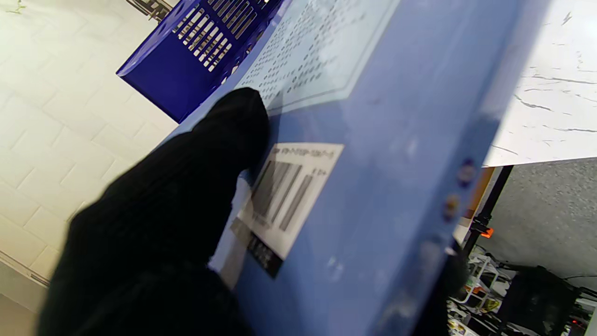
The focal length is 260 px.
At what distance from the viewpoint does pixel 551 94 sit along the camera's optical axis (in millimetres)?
330

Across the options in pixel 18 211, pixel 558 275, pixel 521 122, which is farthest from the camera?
pixel 558 275

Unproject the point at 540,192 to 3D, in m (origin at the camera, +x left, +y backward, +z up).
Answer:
(-1.520, -1.512, -0.096)

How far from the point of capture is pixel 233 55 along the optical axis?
1.083 feet

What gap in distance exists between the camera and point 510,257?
2417 millimetres

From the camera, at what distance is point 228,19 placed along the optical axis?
0.316 m

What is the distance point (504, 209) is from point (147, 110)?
2334 millimetres

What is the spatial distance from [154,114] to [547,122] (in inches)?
27.70

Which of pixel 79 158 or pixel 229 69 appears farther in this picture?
pixel 79 158

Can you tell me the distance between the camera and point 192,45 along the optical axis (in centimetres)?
30.0

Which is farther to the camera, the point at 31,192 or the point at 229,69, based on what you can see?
the point at 31,192

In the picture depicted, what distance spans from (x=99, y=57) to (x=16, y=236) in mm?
403

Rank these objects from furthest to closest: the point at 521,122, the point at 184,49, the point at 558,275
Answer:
the point at 558,275 > the point at 521,122 > the point at 184,49

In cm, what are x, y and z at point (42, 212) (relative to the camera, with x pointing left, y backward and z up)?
(49.6, -50.5, -7.3)

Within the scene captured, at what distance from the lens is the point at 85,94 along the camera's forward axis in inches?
21.10

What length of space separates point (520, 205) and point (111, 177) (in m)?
2.288

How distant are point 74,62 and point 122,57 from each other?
9.6 centimetres

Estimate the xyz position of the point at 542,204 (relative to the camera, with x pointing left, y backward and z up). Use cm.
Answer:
(-159.8, -157.7, -17.4)

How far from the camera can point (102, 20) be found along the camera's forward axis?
557 millimetres

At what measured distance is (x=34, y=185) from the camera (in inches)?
19.93

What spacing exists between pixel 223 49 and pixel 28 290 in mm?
580

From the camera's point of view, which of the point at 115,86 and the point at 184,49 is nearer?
the point at 184,49

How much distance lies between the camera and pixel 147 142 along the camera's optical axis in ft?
1.807
